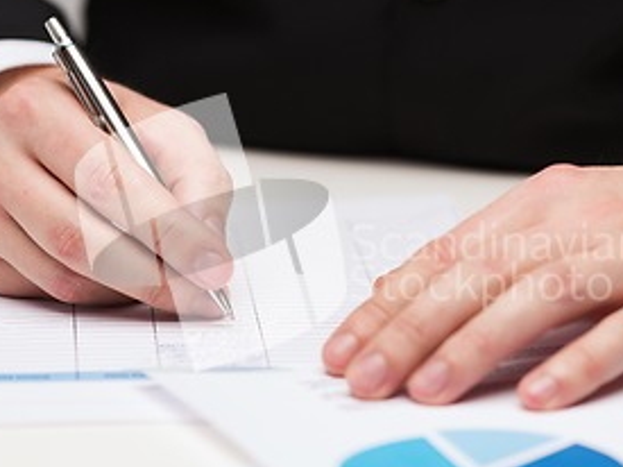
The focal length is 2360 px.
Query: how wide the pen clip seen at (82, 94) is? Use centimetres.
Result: I'd put it at 0.5 centimetres.
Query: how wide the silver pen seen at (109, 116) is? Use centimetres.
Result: I'd put it at 1.2 centimetres.
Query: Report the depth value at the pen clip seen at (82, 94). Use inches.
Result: Somewhere near 36.5 inches.
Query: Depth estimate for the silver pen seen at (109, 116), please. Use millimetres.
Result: It's about 921 millimetres away.
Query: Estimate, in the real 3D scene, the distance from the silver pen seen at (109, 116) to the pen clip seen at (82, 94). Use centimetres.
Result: Roughly 1.6 centimetres in a straight line.
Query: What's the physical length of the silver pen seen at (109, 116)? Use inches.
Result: close to 5.4 inches
